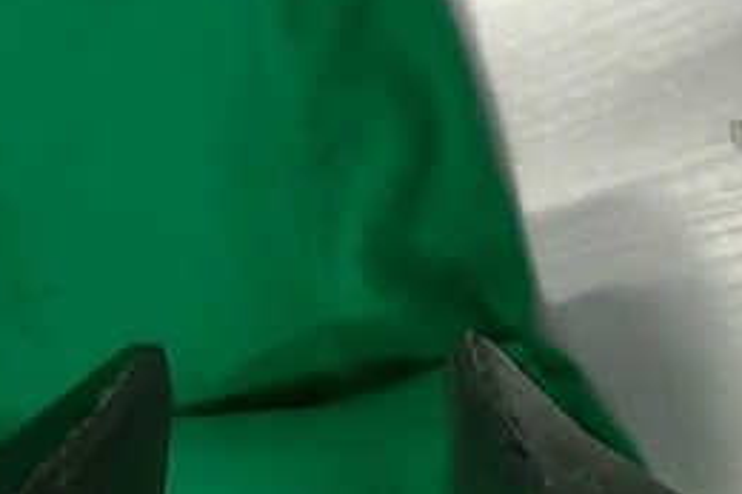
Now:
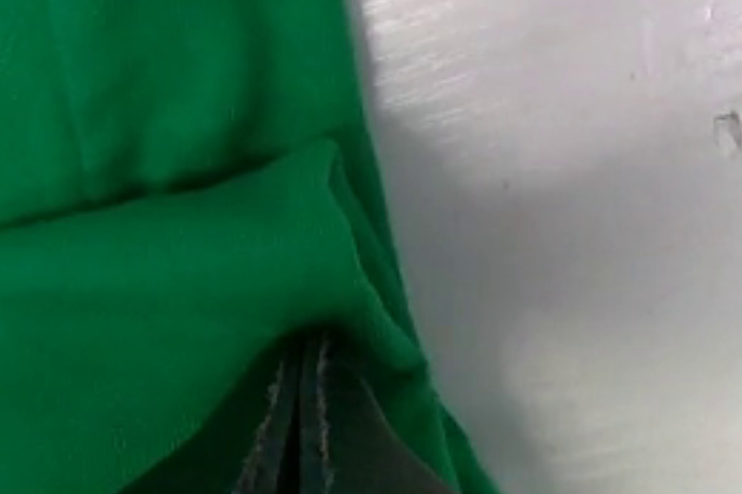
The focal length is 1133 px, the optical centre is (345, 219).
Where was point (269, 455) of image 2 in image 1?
on the gripper
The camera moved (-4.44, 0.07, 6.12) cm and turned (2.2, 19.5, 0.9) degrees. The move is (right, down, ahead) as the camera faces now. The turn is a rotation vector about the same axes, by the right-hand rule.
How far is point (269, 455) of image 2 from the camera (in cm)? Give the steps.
Same point in image 1: it moves with the camera, so can't triangulate
Depth ≈ 10.3 cm
